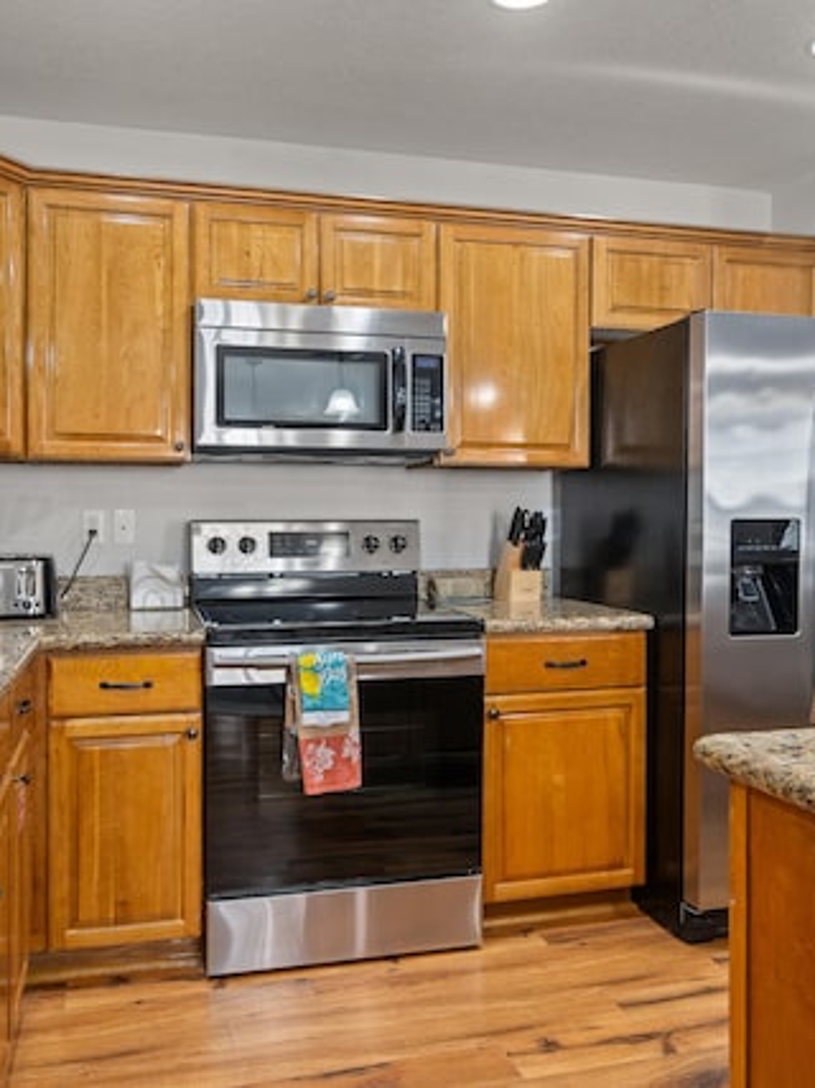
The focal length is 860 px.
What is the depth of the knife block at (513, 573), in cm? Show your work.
Edges: (513, 544), (513, 608)
Real size ≈ 21.0 cm
Size in pixels = 608 − 544 = 64 px
Depth = focal length × real size / size in pixels = 860 × 21.0 / 64 = 282.2 cm
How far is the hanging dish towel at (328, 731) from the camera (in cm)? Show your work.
Edges: (316, 650), (324, 794)
Real size ≈ 36.3 cm
Size in pixels = √((324 − 316)² + (794 − 650)²) = 144 px
Depth = focal length × real size / size in pixels = 860 × 36.3 / 144 = 216.8 cm
